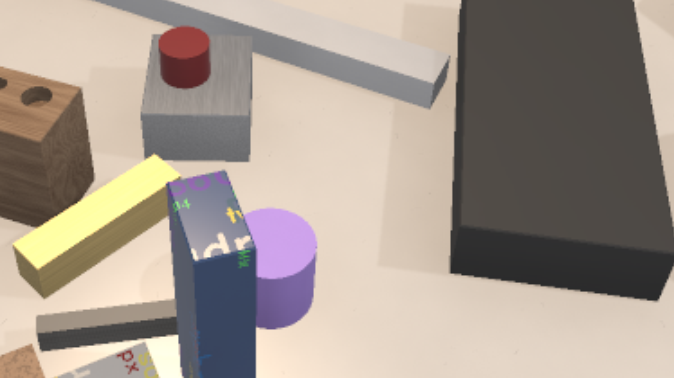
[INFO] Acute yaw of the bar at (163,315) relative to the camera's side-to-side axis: 12°
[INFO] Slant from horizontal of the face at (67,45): 0°
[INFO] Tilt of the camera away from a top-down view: 43°
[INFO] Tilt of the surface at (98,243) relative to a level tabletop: 90°
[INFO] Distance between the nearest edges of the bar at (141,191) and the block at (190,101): 0.7 inches
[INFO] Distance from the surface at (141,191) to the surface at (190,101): 2.4 inches
